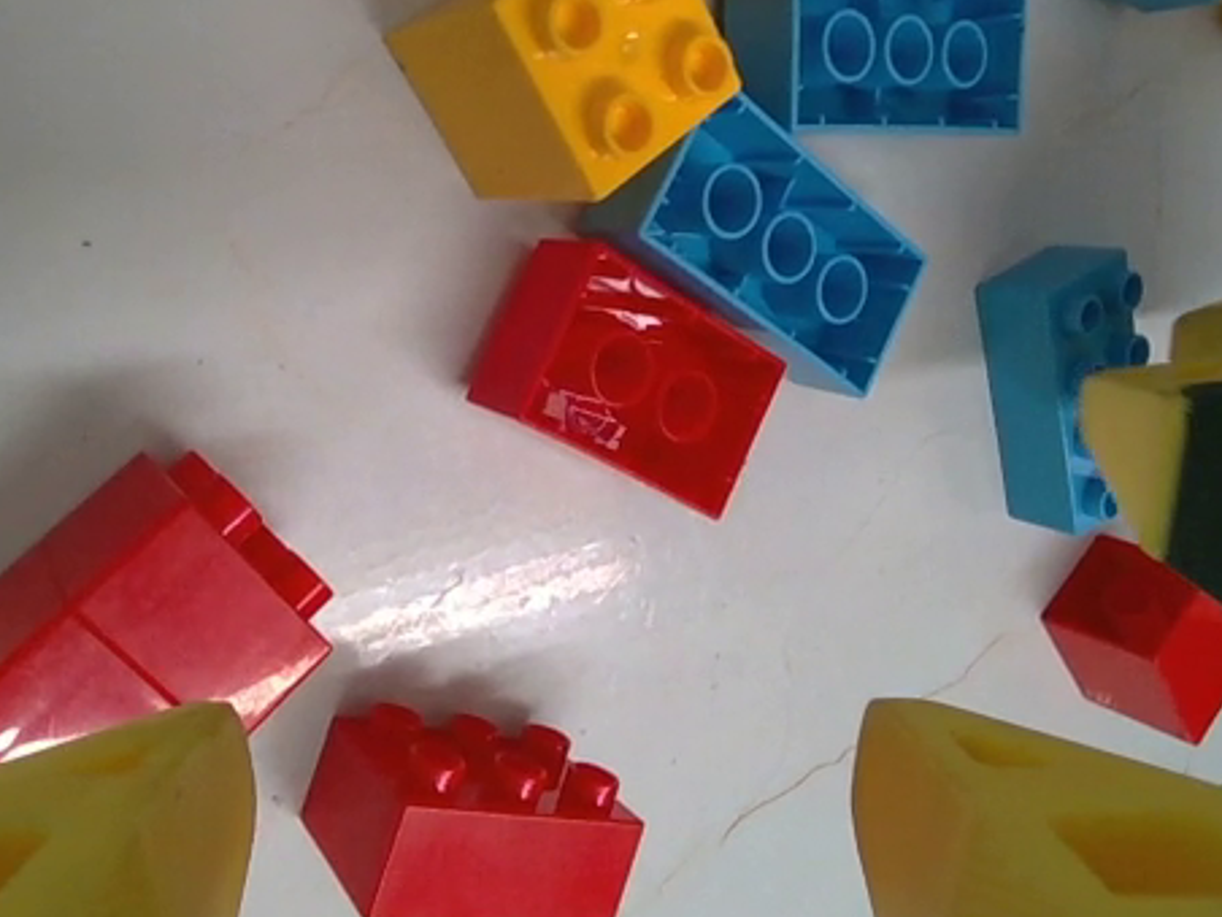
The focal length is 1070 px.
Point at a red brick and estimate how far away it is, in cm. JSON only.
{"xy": [474, 818], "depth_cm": 16.3}
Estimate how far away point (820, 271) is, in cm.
19.6
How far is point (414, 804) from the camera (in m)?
0.16
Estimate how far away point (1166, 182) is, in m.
0.29
